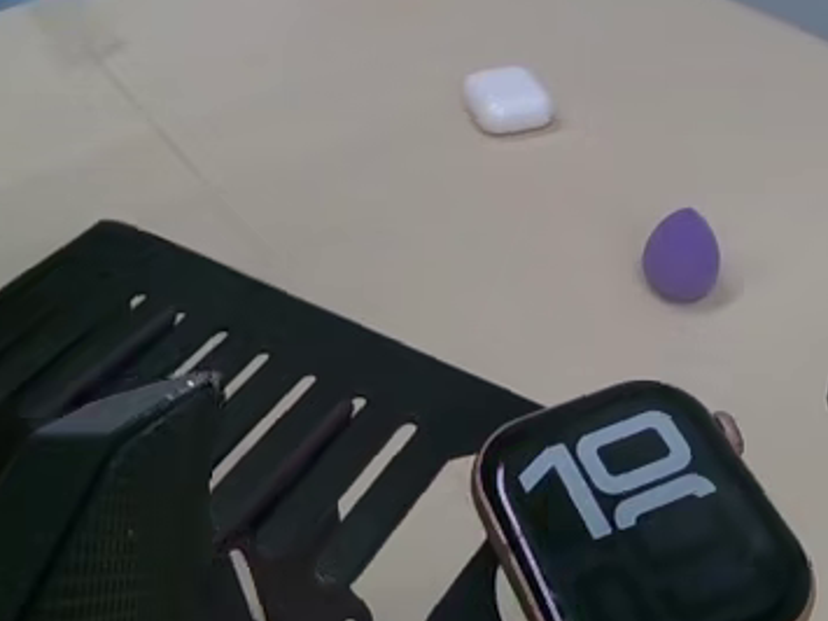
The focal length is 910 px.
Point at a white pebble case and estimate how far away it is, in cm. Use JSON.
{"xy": [507, 101], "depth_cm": 53.0}
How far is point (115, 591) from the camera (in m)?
0.073
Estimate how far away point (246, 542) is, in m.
0.149
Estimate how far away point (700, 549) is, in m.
0.111
